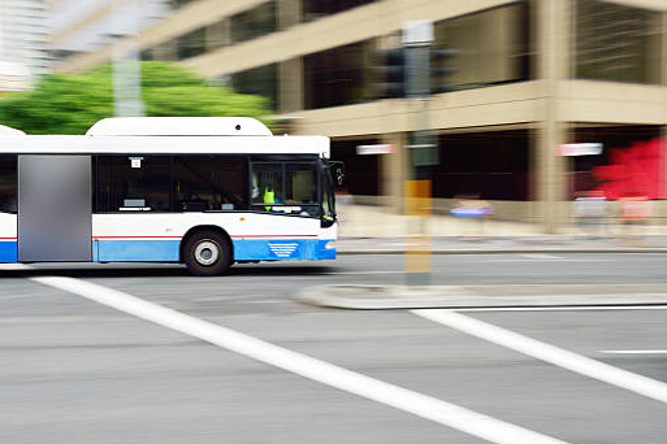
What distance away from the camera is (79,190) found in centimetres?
1426

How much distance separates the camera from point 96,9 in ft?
181

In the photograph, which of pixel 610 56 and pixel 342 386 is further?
pixel 610 56

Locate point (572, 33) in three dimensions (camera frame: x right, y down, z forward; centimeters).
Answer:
(862, -682, 2653)

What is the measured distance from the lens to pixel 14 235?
1395cm

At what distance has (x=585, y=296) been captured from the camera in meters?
11.1

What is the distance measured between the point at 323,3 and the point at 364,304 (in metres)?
29.5

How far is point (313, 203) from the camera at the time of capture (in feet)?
48.1

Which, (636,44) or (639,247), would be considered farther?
(636,44)

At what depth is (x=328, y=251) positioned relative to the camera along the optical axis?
14659 mm

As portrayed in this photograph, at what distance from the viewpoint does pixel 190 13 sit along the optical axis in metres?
47.1

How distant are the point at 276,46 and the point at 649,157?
67.7 ft

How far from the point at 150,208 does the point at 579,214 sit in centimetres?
1560

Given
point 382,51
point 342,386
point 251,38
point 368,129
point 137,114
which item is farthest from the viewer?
point 251,38

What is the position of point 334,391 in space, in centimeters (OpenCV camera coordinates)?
(1, 151, 657)

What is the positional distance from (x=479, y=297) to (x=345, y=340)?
3215 millimetres

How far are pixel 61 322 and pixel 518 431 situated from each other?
641 cm

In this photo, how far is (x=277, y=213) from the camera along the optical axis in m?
14.5

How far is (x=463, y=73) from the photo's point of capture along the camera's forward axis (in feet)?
100

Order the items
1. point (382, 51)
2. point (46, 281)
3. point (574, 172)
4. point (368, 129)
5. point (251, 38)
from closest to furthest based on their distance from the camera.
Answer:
point (382, 51), point (46, 281), point (574, 172), point (368, 129), point (251, 38)

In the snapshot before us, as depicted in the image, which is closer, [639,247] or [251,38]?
[639,247]

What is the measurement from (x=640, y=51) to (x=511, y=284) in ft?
65.0

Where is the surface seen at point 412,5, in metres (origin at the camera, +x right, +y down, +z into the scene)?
(3.45, -9.41, 31.95)
